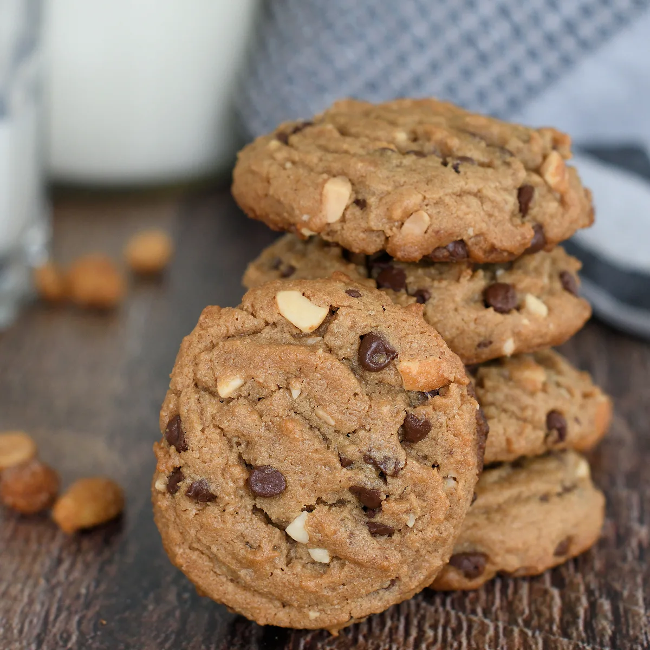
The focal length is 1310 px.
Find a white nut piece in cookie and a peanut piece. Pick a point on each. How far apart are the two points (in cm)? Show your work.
White nut piece in cookie: at (300, 310), depth ≈ 23.7 cm
Peanut piece: at (88, 504), depth ≈ 27.6 cm
Gap across the image ≈ 6.1 cm
Depth gap = 27.6 - 23.7 = 3.9 cm
Total distance = √(gap across the image² + depth gap²) = √(6.1² + 3.9²) = 7.2 cm
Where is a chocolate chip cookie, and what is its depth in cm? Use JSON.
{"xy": [415, 182], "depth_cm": 24.1}
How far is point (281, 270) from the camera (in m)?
0.27
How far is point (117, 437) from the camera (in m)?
0.31
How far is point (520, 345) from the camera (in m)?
0.26
